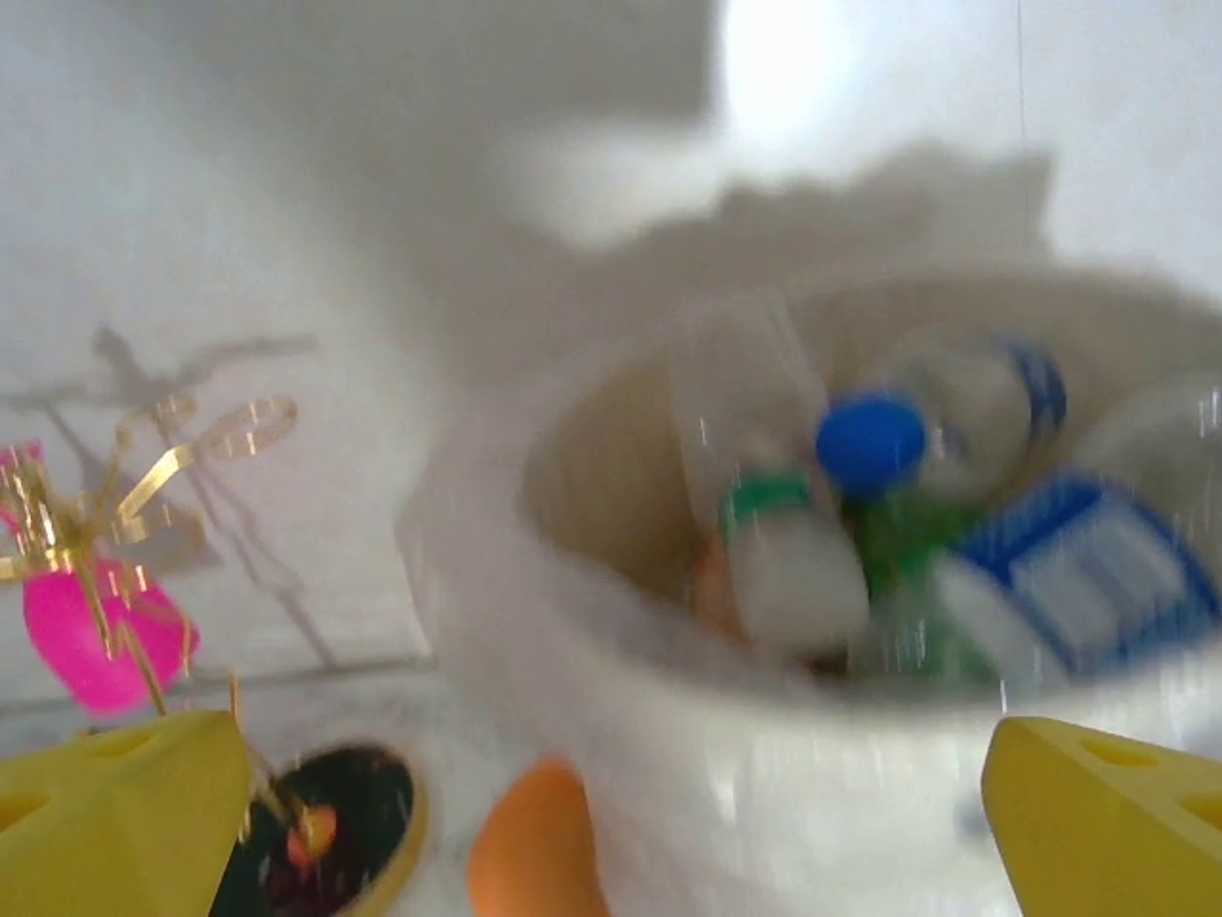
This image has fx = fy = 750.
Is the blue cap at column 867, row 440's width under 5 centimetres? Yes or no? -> Yes
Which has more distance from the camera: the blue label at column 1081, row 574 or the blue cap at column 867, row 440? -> It would be the blue cap.
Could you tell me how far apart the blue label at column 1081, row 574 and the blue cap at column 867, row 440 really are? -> About 6.9 centimetres apart.
